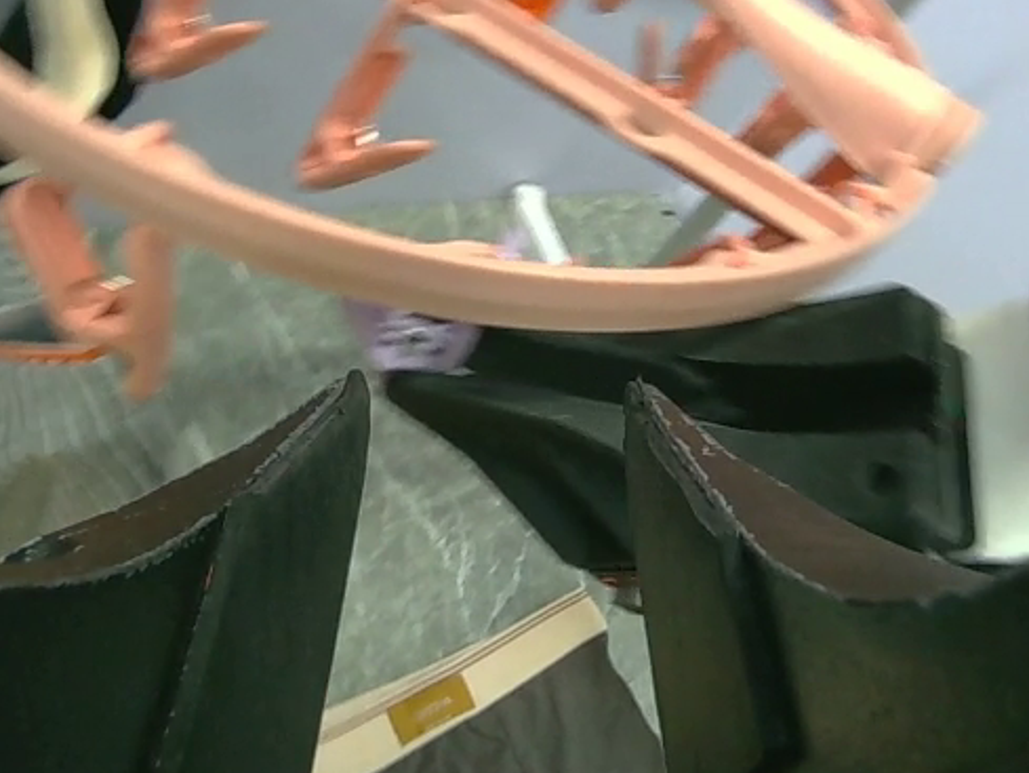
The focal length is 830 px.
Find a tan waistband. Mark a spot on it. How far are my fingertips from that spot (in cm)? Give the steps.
Where the fingertips would meet: pixel (494, 398), depth: about 14.9 cm
Tan waistband: pixel (369, 731), depth: about 48.6 cm
Forward = object depth - fingertip depth = 48.6 - 14.9 = 33.7 cm
Right of the fingertips: about -8.8 cm
Down from the fingertips: about 23.9 cm
Total distance = sqrt(forward^2 + right^2 + down^2) = sqrt(33.7^2 + (-8.8)^2 + 23.9^2) = 42.2 cm
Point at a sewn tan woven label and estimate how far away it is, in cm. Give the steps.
Location: (442, 700)
Opposite edges: (394, 728), (468, 688)
Size in pixels = sqrt((468 - 394)^2 + (728 - 688)^2) = 84 px
True size: about 5.4 cm
Depth = focal length * true size / size in pixels = 830 * 5.4 / 84 = 53.4 cm
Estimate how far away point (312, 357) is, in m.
0.622
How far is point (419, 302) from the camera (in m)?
0.155
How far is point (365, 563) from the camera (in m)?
0.548
